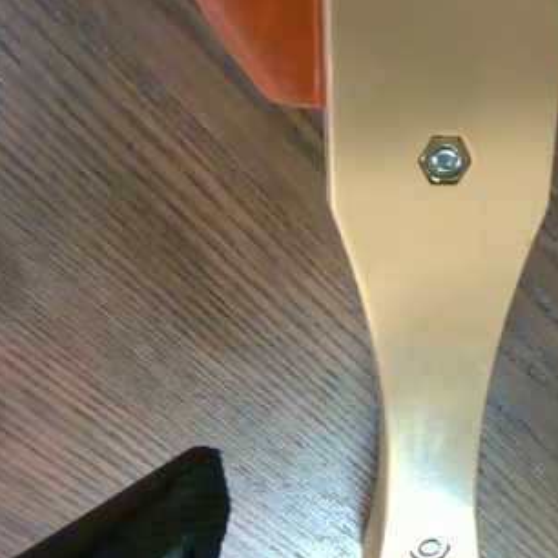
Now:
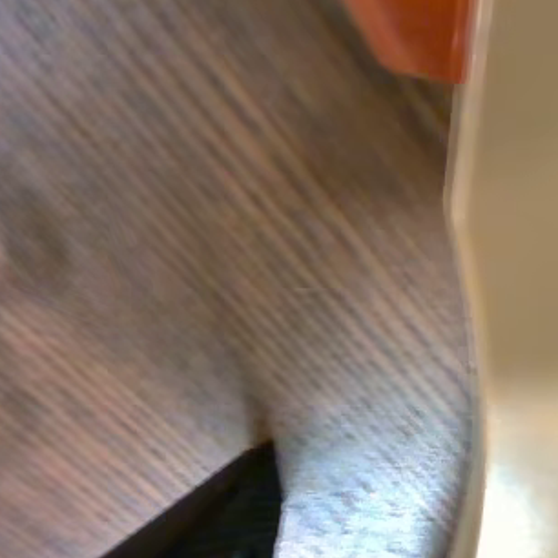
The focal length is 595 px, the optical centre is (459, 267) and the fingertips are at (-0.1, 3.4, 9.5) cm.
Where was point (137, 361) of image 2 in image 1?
[89, 356]
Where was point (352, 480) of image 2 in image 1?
[286, 438]
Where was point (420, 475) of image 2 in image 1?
[341, 426]
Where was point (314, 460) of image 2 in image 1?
[251, 424]
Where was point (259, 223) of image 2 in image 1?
[183, 229]
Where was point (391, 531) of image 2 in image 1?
[323, 479]
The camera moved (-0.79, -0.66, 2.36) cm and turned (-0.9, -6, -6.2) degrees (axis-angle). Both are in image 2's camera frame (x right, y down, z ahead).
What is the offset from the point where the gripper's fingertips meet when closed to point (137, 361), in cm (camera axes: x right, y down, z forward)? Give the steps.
Same point in image 1: (89, 356)
Lens distortion: small
With the camera's turn undone = (89, 356) rotated by (0.9, 6, 6.2) degrees = (164, 307)
Parallax in y = 307 - 361 = -54 px
Pixels from centre = 307 - 267 = 40 px
Depth = (focal length * move down - pixels from centre * move ahead) / parallax = (595 * (-0.66) - 40 * 2.36) / (-54) = (-392.7 - 94.4) / (-54) = -487.1 / (-54) = 9.0 cm
Right of the camera = (x - centre x) * depth / focal length = (137 - 459) * 9.0 / 595 = -4.9 cm
Down from the camera = (y - centre y) * depth / focal length = (361 - 267) * 9.0 / 595 = 1.4 cm
From the fingertips = (right, down, depth) - fingertips = (-4.9, 1.4, 9.0) - (-0.1, 3.4, 9.5) = (-4.8, -2.0, -0.5) cm
Would the fingertips close on that exact spot? no
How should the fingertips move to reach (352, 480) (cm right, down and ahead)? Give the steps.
Same point in image 1: (286, 438)
Lens distortion: small
With the camera's turn undone = (286, 438) rotated by (0.9, 6, 6.2) degrees = (336, 408)
Parallax in y = 408 - 480 = -72 px
Pixels from centre = 408 - 267 = 141 px
Depth = (focal length * move down - pixels from centre * move ahead) / parallax = (595 * (-0.66) - 141 * 2.36) / (-72) = (-392.7 - 332.76) / (-72) = -725.46 / (-72) = 10.1 cm
Right of the camera = (x - centre x) * depth / focal length = (352 - 459) * 10.1 / 595 = -1.8 cm
Down from the camera = (y - centre y) * depth / focal length = (480 - 267) * 10.1 / 595 = 3.6 cm
From the fingertips = (right, down, depth) - fingertips = (-1.8, 3.6, 10.1) - (-0.1, 3.4, 9.5) = (-1.7, 0.2, 0.6) cm
Would the fingertips close on that exact spot? yes
